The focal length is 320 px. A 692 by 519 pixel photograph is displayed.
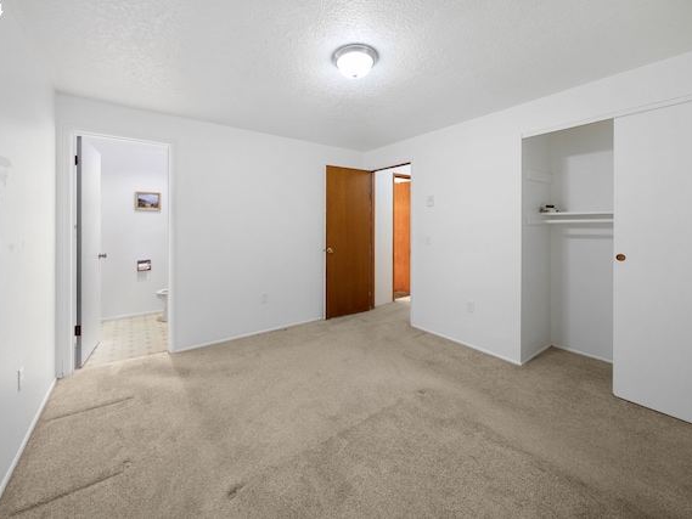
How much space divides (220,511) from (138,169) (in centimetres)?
482

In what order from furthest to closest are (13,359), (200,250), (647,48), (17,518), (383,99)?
(200,250) → (383,99) → (647,48) → (13,359) → (17,518)

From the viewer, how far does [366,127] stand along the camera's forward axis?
11.6 feet

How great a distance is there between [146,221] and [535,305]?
5301mm

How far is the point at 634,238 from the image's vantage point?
2340mm

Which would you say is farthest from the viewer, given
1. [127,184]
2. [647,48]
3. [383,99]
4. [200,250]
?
[127,184]

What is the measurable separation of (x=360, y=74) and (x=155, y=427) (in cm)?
267

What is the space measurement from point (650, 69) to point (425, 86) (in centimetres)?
150

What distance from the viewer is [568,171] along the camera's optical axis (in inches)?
130

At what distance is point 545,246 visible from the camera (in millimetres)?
3342

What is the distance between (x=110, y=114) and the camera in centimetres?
283

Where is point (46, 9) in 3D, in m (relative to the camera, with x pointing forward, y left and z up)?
(1.64, 1.60, 1.34)

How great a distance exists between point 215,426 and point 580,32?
327 cm

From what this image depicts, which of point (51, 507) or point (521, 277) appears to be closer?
point (51, 507)

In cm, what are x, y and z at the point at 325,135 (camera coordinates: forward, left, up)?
(388, 26, 152)

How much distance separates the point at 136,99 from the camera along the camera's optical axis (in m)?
2.74

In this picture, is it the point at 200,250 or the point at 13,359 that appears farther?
the point at 200,250

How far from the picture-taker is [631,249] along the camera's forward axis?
7.73ft

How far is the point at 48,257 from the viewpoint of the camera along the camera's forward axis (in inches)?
93.1

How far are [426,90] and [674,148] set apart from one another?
171 cm

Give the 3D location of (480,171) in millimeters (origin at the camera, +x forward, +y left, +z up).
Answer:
(3244, -1355, 887)

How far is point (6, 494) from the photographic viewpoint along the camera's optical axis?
56.8 inches

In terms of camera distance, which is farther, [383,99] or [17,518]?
[383,99]
